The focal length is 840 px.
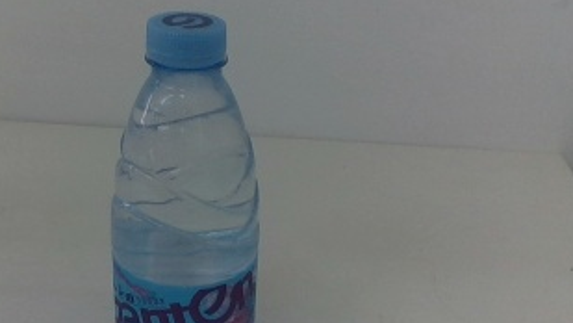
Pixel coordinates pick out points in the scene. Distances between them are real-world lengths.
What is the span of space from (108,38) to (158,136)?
1.011 ft

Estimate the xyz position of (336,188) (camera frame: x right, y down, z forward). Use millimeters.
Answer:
(34, 19, 584)

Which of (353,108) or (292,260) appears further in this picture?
(353,108)

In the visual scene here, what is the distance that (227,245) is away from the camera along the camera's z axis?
1.147ft

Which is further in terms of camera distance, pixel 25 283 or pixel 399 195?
pixel 399 195

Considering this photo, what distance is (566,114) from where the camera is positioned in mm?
644

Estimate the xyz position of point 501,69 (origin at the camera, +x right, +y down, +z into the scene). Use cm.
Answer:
(15.5, -6.6, 62.9)

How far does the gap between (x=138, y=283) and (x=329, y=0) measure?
1.043 ft

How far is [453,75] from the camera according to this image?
2.070 ft

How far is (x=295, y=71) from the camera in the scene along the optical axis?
0.628 meters

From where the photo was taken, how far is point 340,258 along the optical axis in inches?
19.54

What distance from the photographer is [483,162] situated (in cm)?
64.6

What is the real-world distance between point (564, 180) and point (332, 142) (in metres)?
0.169

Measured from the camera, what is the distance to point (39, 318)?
1.364 feet

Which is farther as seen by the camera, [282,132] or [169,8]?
[282,132]

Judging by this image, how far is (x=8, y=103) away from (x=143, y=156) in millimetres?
344

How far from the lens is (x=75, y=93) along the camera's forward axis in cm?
63.3
